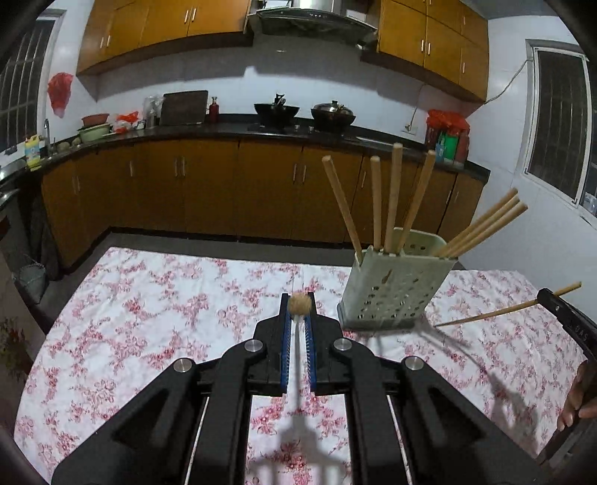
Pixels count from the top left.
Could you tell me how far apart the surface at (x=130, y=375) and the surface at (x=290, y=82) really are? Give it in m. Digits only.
1.95
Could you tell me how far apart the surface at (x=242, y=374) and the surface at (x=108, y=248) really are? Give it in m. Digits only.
1.89
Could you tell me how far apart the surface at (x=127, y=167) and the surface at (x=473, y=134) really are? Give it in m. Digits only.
2.86
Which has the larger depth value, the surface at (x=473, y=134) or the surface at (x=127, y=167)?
surface at (x=473, y=134)
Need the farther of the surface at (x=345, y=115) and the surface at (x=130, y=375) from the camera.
surface at (x=345, y=115)
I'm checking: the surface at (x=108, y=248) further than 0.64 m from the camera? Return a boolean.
true
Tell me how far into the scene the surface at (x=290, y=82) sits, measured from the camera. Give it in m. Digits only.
1.51
